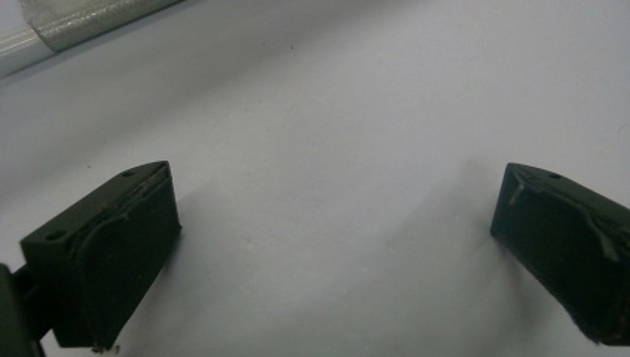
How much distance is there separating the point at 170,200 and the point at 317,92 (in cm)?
6.3

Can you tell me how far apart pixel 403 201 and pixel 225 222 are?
0.056 metres

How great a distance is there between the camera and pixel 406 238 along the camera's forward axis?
0.097 metres

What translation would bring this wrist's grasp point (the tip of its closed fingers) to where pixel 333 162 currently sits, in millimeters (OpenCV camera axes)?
(1, -1, -1)

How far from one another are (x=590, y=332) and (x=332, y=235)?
61 millimetres

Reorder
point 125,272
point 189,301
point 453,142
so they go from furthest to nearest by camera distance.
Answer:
point 453,142 > point 189,301 > point 125,272

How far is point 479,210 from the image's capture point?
3.99 inches

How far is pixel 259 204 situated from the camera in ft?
0.330

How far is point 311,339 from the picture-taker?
0.284ft

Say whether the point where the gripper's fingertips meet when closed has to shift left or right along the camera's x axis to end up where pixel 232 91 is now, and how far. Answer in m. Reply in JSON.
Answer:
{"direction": "left", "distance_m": 0.035}

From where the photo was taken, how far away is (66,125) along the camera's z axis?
0.110m

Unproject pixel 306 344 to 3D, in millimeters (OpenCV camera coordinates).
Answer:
(-2, 44, 86)

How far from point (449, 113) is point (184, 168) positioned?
0.305 feet

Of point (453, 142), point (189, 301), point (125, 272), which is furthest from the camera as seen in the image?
point (453, 142)

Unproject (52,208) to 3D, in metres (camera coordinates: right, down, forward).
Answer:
(-0.081, 0.009, 0.099)

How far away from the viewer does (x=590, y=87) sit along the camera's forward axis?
121 millimetres

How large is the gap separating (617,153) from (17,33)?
0.216 meters

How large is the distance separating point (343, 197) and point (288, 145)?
0.084 ft

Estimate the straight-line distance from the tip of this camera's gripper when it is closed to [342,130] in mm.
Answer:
13

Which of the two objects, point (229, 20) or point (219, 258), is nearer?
point (219, 258)

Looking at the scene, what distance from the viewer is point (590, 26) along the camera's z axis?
0.134 metres

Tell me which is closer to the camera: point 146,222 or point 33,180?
point 146,222

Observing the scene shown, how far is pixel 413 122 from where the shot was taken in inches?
4.46

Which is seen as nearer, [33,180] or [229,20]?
[33,180]

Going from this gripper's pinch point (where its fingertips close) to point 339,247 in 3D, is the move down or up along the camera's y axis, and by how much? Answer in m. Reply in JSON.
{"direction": "down", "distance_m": 0.025}

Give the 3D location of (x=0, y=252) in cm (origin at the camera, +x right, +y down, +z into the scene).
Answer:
(-9.2, 2.1, 9.4)

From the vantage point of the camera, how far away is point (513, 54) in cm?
12.7
